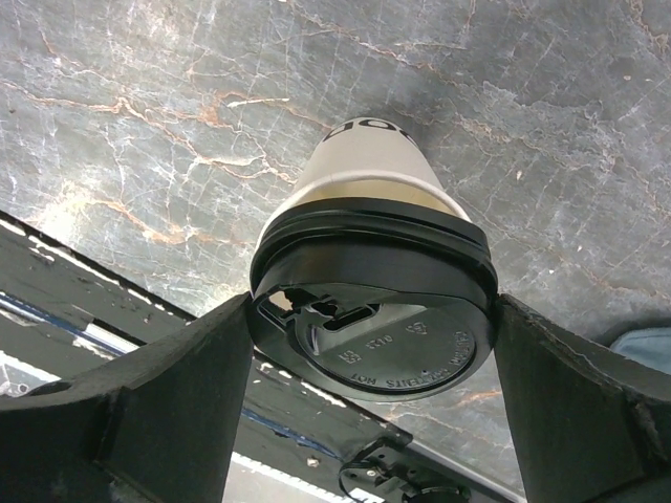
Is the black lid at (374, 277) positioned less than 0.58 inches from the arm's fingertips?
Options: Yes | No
No
